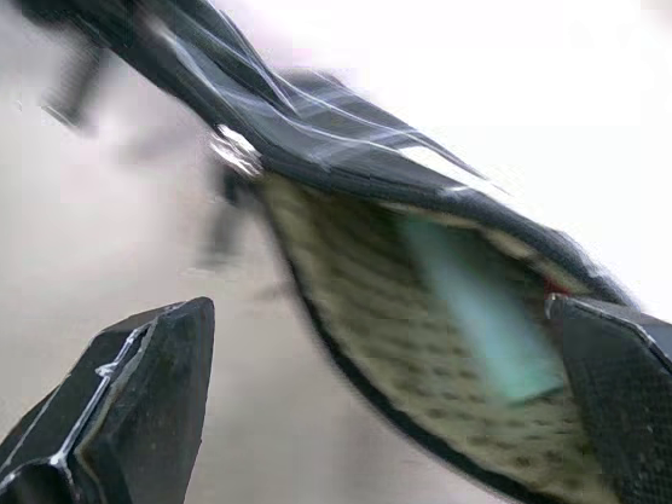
point (624, 474) depth (from camera) (cm): 7
deeper of point (81, 392) and point (554, 351): point (554, 351)
point (148, 349) camera depth (cm): 7
larger camera distance point (169, 413) or point (455, 203): point (455, 203)
Euclidean distance point (624, 474) to point (169, 413) (cm): 7
point (575, 392) distance from lens (cm): 9
